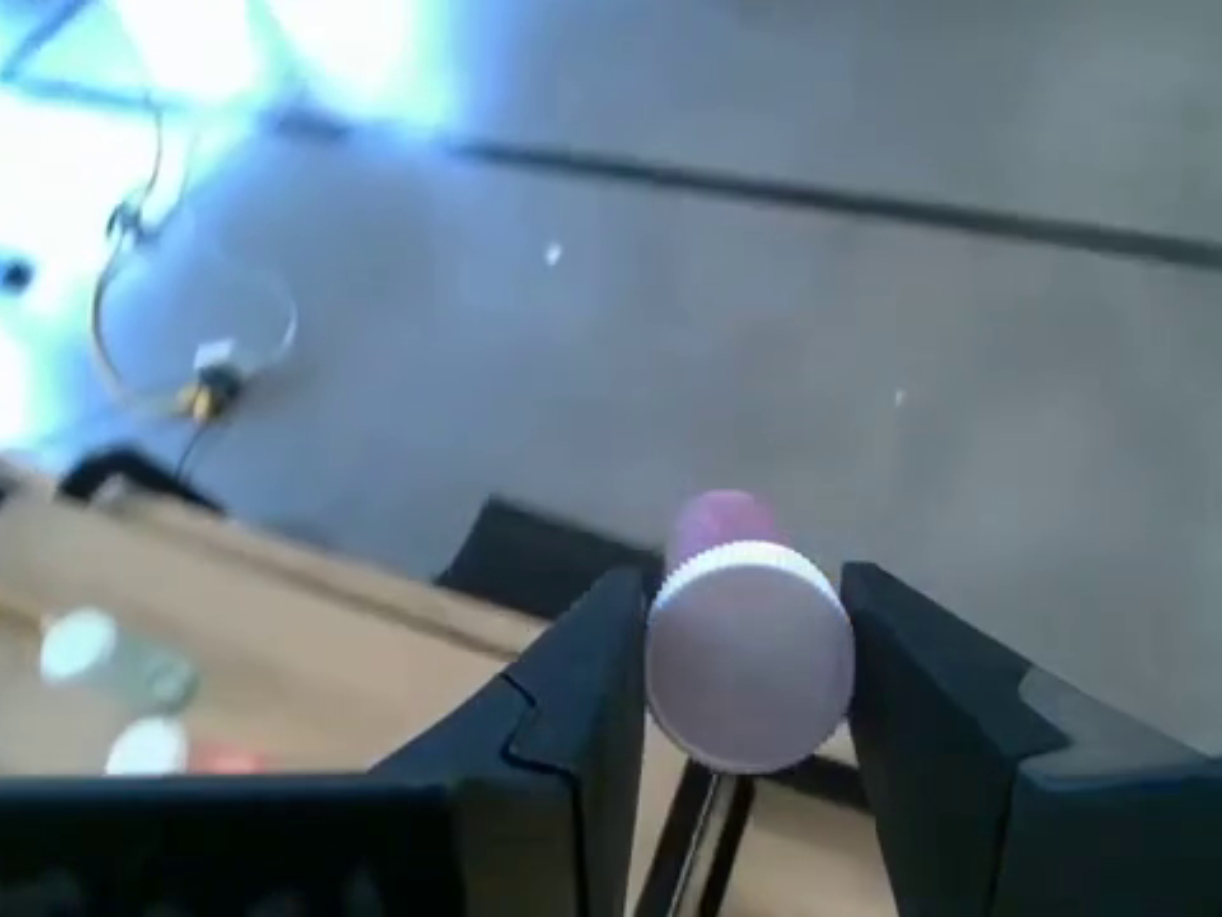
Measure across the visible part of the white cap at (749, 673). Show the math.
Actual span ≈ 2.8 cm
Endpoints: (749, 543), (749, 773)
Span in pixels = 773 − 543 = 230 px
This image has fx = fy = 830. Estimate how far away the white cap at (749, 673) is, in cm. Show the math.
Depth = focal length × actual span ÷ span in pixels = 830 × 2.8 ÷ 230 = 10.1 cm
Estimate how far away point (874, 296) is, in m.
1.59
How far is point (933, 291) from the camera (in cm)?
158.2
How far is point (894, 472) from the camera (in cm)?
138.7
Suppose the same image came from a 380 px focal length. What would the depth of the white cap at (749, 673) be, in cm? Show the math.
Depth = focal length × actual span ÷ span in pixels = 380 × 2.8 ÷ 230 = 4.6 cm
